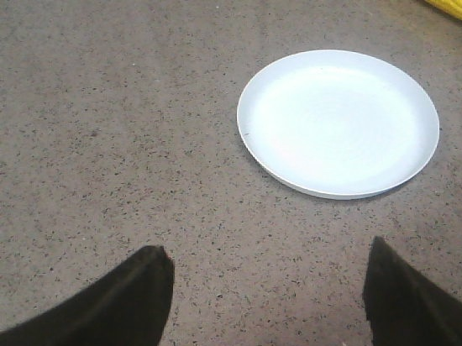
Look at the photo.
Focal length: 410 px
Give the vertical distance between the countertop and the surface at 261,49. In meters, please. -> 0.000
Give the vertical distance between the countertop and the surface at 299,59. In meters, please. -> 0.017
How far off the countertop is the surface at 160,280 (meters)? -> 0.184
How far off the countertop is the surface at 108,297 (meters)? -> 0.205
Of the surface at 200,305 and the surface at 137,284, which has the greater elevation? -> surface at 137,284
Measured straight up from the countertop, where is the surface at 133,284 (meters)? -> 0.198
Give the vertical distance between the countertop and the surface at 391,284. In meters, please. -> 0.191
